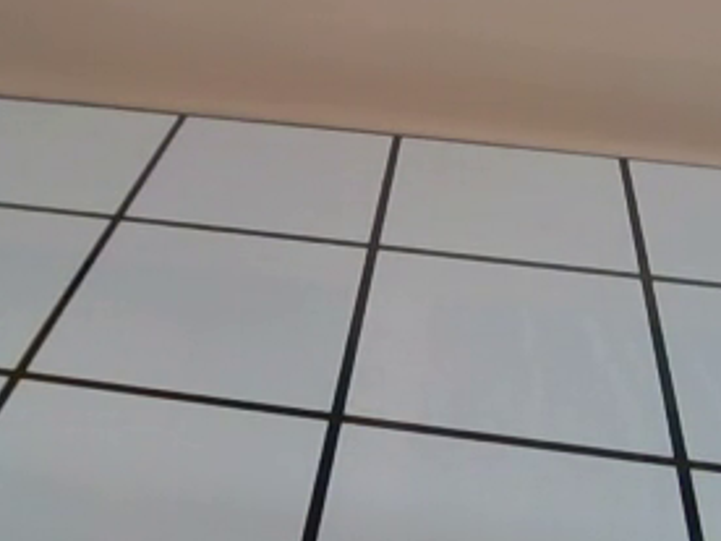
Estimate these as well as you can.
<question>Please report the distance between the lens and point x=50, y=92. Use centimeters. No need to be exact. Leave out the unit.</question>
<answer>51</answer>
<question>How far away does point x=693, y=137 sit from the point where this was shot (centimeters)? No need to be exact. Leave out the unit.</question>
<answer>48</answer>
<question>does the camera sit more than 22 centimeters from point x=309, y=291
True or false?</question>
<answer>true</answer>
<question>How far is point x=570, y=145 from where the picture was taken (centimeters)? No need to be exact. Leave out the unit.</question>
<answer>49</answer>
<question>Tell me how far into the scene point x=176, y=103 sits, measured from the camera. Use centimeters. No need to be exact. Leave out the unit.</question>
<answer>50</answer>
